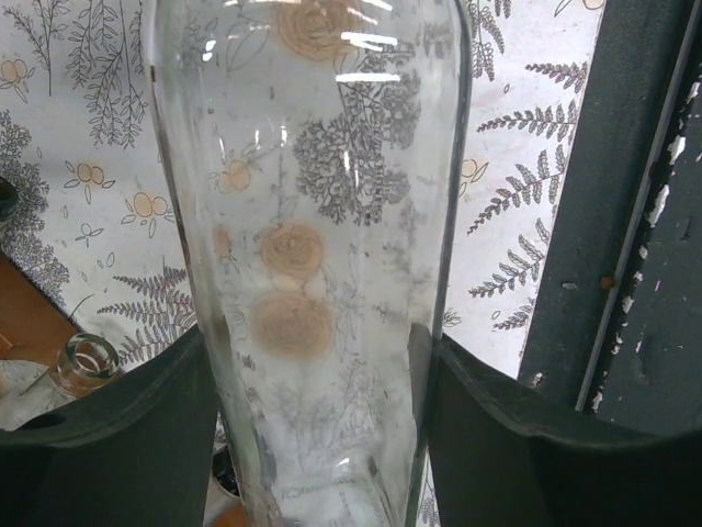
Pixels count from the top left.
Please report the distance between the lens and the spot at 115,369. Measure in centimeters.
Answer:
25.3 cm
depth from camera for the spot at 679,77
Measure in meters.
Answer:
0.175 m
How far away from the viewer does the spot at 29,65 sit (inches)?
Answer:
9.0 in
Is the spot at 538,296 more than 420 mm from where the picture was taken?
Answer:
no
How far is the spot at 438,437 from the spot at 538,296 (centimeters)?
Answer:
12.4 cm
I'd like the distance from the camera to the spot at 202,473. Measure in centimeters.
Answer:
10.2 cm
